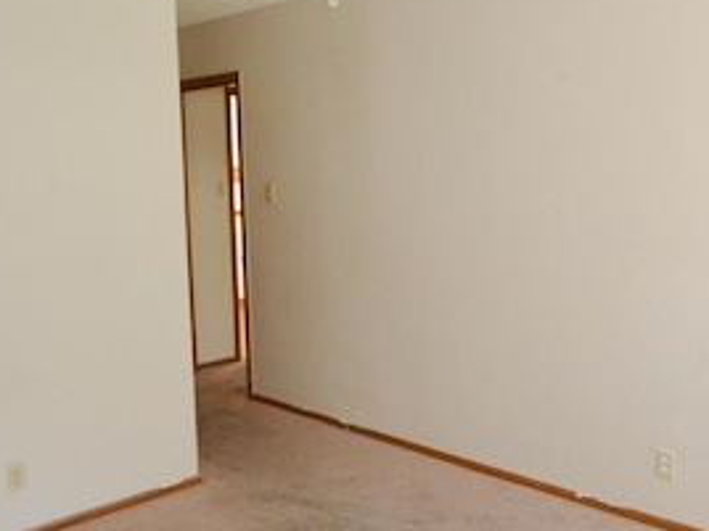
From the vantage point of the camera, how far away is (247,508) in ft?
11.9

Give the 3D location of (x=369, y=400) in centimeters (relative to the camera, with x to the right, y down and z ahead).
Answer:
(10, 74, 448)

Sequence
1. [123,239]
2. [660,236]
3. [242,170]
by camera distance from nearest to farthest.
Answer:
[660,236]
[123,239]
[242,170]

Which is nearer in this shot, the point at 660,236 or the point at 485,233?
the point at 660,236

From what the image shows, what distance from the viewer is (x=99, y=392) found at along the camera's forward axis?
362 cm

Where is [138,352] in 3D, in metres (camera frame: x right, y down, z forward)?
(-0.94, 0.39, 3.74)

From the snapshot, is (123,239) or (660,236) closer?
(660,236)

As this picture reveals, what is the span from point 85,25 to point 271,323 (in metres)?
2.20

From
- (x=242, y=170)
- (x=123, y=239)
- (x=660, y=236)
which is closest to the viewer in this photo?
(x=660, y=236)

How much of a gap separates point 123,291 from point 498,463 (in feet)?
6.19

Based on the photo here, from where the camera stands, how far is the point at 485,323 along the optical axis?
12.5ft

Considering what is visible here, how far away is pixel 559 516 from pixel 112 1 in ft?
9.40

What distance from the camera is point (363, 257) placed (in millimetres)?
4383

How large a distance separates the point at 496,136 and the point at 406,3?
85 cm

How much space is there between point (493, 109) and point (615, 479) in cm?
170

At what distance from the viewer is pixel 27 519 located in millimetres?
3437

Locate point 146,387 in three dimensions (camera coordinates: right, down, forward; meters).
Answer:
(-0.92, 0.55, 3.77)

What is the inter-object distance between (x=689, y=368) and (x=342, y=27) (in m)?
2.47

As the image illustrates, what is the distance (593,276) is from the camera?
131 inches

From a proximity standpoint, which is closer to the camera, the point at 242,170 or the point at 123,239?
the point at 123,239

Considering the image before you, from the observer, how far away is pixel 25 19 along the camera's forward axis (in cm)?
331

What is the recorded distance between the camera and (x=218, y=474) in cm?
405

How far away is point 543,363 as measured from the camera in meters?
3.56
